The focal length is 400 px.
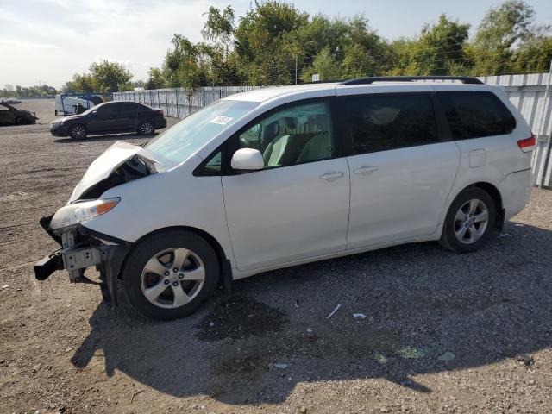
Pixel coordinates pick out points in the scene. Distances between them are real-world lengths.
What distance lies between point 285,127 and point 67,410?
8.97 ft

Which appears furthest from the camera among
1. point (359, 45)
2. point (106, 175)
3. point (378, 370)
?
point (359, 45)

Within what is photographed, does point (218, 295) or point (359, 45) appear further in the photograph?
point (359, 45)

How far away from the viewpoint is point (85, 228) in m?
3.02

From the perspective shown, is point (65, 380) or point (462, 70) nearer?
point (65, 380)

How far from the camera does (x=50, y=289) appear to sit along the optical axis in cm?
400

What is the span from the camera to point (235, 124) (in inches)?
135

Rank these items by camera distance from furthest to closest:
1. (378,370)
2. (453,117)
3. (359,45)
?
1. (359,45)
2. (453,117)
3. (378,370)

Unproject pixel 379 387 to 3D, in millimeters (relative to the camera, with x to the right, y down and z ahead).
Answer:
(677, 1176, 2572)

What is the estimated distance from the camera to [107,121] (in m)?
17.4

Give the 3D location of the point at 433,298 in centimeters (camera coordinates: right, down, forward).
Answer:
(144, 84, 361)

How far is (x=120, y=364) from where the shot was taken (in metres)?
2.90

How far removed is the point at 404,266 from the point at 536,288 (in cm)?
121

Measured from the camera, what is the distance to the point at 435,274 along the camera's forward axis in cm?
406

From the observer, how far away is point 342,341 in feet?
10.00

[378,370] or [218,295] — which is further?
[218,295]

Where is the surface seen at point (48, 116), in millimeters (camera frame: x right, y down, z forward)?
(-20956, -8390, 36438)

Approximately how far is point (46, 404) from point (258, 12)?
119 ft

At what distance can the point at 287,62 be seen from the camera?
75.7ft

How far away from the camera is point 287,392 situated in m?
2.57

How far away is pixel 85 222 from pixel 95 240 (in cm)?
24

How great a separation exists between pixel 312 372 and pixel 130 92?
134 ft

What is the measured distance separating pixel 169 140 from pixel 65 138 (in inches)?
657
